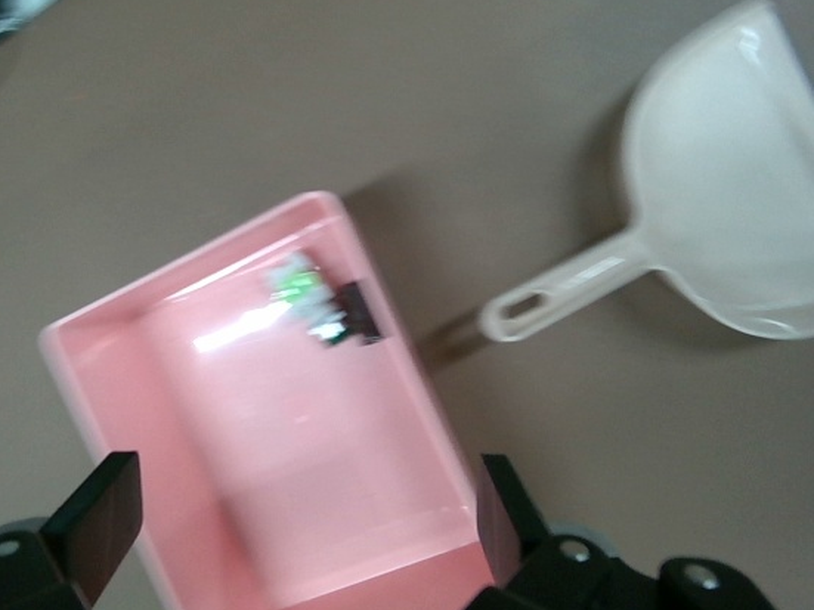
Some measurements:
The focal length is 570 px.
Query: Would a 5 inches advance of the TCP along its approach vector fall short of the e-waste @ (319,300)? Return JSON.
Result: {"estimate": true}
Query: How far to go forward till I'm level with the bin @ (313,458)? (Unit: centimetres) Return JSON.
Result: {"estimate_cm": 32.2}
